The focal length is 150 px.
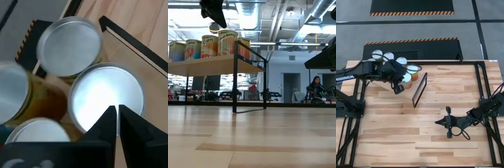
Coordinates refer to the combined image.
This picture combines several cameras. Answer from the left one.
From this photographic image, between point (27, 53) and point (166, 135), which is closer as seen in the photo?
point (166, 135)

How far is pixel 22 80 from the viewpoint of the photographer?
16.3 cm

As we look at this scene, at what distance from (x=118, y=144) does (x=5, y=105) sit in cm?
14.9

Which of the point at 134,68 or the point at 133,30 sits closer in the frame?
the point at 134,68

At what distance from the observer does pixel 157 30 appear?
1.284 feet

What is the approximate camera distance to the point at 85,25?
0.524ft

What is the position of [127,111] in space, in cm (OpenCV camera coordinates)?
(2.7, 1.7, 9.0)

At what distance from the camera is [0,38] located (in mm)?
1766

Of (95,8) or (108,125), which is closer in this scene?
(108,125)

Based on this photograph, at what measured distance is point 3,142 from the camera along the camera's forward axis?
0.699ft

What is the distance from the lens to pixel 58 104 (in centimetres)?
22.0

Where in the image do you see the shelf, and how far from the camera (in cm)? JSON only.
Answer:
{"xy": [163, 95], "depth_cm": 20.7}

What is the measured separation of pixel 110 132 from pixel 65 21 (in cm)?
14.1

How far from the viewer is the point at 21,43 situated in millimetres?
1662

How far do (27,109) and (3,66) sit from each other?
5.6cm

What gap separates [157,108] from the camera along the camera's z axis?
0.672ft

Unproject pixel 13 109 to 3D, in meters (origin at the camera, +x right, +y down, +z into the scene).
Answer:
(-0.068, 0.025, 0.156)

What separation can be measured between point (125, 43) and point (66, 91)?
0.127m
